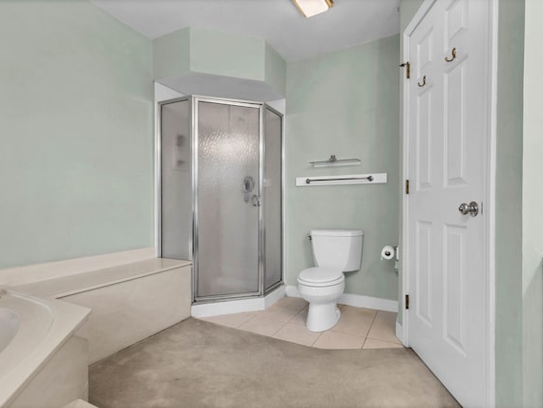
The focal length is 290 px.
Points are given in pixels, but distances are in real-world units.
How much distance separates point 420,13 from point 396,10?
24.5 inches

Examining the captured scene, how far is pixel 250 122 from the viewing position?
2.75 meters

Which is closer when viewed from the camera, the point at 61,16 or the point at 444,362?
the point at 444,362

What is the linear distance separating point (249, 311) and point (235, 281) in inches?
11.8

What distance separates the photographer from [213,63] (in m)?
2.43

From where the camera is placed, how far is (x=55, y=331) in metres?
1.01

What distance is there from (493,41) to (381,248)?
6.02 feet

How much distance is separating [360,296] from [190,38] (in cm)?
269

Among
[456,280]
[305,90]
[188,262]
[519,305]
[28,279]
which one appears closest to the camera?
[519,305]

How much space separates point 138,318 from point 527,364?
2104mm

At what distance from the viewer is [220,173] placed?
2679 millimetres

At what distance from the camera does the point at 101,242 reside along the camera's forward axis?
7.40ft

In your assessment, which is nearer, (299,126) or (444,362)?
(444,362)

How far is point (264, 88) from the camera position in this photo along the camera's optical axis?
2755 millimetres

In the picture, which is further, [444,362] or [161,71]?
[161,71]

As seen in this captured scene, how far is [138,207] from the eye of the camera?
8.38 feet

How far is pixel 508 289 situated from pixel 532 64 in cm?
79

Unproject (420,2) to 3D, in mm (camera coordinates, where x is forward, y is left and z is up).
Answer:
(1741, -906, 1223)

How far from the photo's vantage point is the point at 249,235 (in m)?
2.76

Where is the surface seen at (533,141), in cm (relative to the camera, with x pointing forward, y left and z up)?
(96, -89, 21)

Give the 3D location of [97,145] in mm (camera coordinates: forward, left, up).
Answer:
(2220, 1299, 437)

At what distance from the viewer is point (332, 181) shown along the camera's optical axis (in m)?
2.80

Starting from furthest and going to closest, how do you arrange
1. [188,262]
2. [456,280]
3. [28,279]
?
[188,262] → [28,279] → [456,280]
